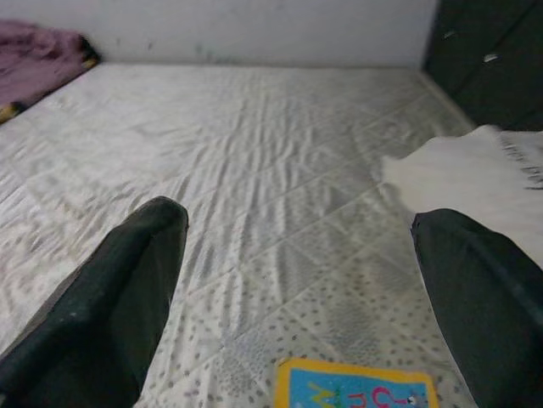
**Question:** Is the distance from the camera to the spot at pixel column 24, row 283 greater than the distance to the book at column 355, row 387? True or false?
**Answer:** True

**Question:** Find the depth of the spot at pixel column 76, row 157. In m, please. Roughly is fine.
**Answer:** 0.83 m

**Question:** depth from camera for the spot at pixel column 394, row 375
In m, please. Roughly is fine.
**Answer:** 0.43 m

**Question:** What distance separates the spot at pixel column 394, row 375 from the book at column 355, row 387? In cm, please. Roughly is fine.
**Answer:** 5 cm

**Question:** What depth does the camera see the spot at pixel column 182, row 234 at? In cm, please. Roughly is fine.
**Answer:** 10 cm

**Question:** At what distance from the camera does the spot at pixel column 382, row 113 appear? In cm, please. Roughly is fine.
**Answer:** 101 cm

